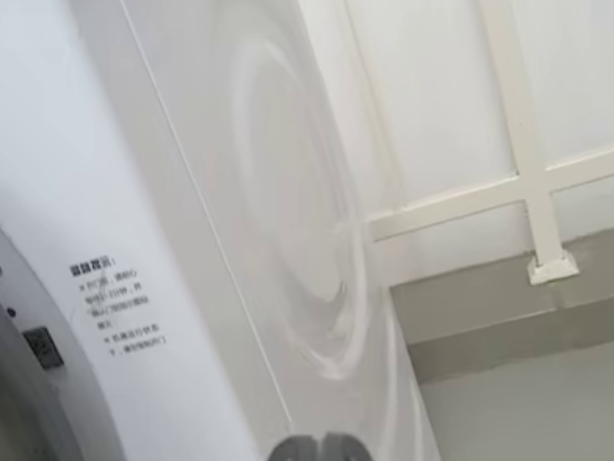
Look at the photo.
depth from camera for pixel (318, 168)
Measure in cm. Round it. 63 cm
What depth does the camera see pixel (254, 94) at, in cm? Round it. 51 cm
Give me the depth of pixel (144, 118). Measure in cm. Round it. 35 cm
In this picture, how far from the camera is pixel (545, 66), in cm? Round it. 120 cm
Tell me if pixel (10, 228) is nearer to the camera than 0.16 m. no
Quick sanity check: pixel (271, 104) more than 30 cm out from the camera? yes
